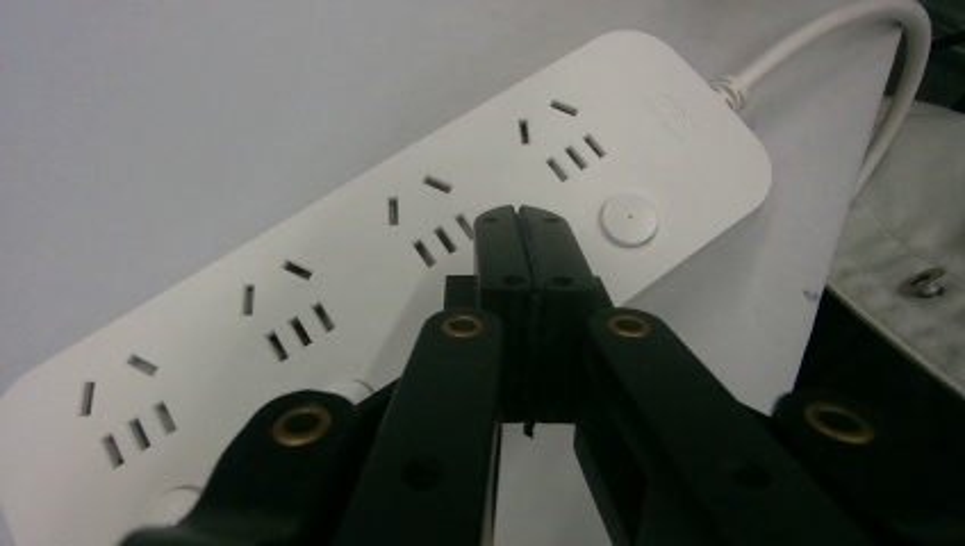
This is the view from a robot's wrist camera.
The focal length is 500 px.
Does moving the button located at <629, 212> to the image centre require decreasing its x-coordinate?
yes
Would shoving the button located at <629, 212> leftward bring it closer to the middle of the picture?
yes
